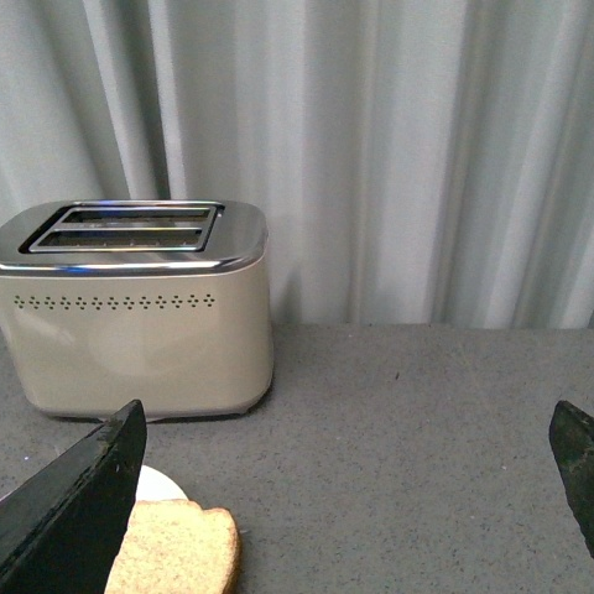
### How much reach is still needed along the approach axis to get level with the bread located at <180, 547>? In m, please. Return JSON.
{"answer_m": 0.138}

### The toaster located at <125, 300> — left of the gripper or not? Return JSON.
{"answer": true}

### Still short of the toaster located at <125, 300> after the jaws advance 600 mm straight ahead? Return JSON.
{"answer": false}

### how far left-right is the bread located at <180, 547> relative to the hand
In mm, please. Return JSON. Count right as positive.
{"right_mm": -92}

